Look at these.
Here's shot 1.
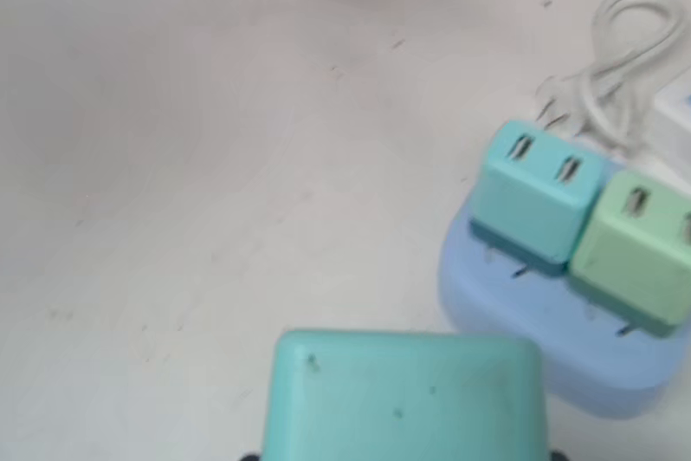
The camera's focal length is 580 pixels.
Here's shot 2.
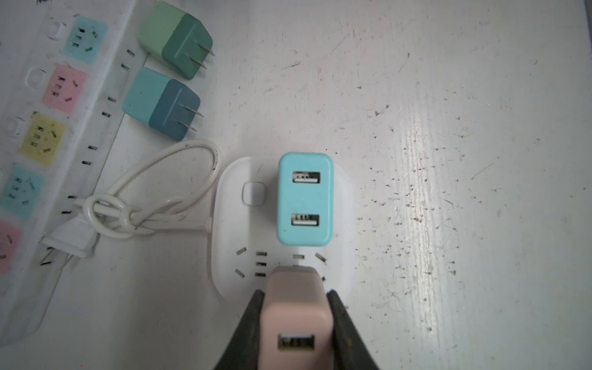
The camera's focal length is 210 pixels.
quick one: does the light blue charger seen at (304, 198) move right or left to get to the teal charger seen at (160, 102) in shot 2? left
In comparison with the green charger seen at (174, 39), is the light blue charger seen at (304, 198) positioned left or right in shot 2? right
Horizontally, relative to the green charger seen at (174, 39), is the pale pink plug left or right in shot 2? right
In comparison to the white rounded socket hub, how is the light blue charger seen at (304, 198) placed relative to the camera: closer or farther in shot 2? closer
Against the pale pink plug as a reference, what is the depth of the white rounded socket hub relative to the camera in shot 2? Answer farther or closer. farther
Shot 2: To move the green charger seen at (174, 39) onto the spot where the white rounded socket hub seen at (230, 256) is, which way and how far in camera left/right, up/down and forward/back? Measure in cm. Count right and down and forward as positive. +5.3, +15.6, -2.5
